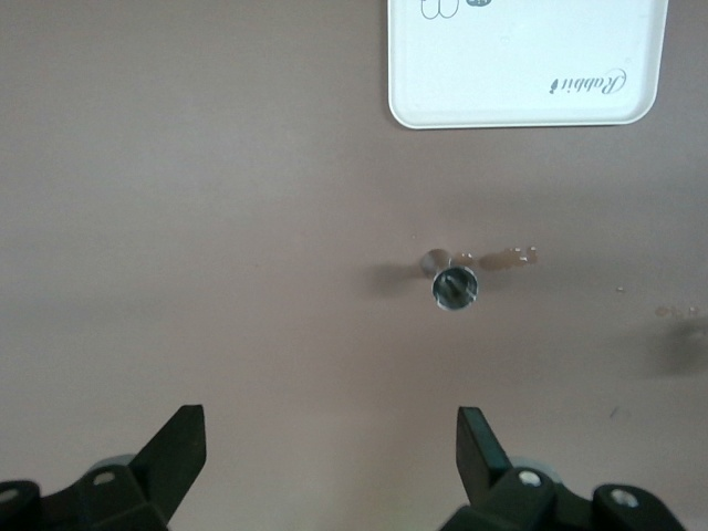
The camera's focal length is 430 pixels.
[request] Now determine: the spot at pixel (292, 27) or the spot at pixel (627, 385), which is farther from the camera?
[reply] the spot at pixel (627, 385)
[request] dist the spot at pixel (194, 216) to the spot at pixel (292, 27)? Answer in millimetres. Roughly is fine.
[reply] roughly 255 millimeters
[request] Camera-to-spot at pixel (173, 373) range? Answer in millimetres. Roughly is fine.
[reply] roughly 592 millimeters
